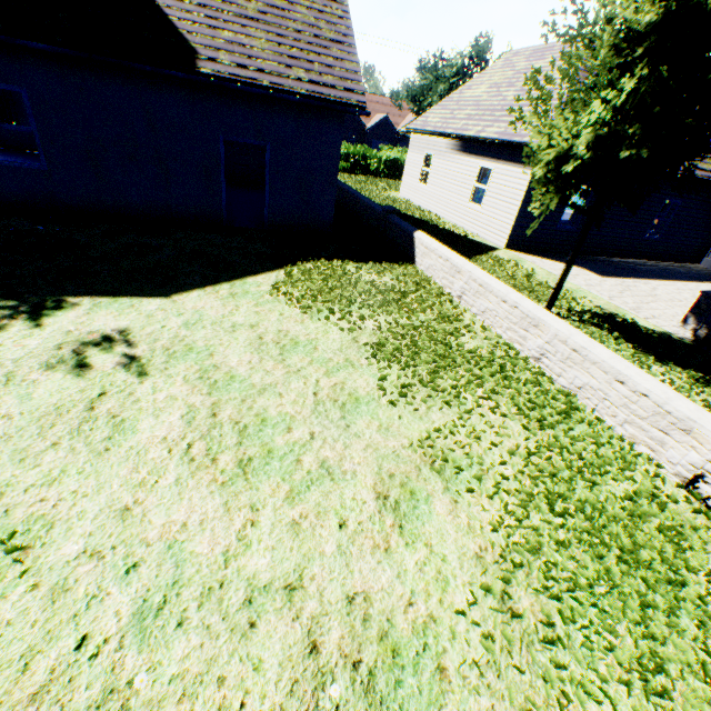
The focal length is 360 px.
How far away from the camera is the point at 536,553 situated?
311 centimetres

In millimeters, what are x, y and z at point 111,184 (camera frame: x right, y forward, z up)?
(-6147, 8961, 4298)

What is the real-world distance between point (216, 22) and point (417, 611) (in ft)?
40.5

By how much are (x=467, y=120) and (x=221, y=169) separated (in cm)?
1219

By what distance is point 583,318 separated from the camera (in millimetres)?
8297

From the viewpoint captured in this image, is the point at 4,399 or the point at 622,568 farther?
the point at 4,399

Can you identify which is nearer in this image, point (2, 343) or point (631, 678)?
point (631, 678)

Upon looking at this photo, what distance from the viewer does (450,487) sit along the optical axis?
12.0 ft

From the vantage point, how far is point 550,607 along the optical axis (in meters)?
2.80

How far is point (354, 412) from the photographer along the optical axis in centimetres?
437

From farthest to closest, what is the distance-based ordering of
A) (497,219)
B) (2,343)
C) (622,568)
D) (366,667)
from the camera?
(497,219) > (2,343) > (622,568) > (366,667)

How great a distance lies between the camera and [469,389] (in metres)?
5.11

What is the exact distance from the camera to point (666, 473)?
4301 mm

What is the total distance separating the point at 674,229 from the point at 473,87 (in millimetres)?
11957

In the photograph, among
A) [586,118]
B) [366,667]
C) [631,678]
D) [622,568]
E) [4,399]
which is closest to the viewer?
[366,667]

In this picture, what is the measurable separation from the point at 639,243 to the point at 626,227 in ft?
4.79

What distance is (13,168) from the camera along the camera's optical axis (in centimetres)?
826

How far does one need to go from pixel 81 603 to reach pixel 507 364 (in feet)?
19.3

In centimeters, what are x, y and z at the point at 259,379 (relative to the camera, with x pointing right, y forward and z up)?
(-125, 463, -31)

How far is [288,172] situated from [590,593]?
10712 millimetres

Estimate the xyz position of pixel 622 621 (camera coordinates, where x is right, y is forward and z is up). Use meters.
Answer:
(2.10, 2.80, -2.09)

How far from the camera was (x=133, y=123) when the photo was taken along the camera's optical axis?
845cm

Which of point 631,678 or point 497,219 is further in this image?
point 497,219
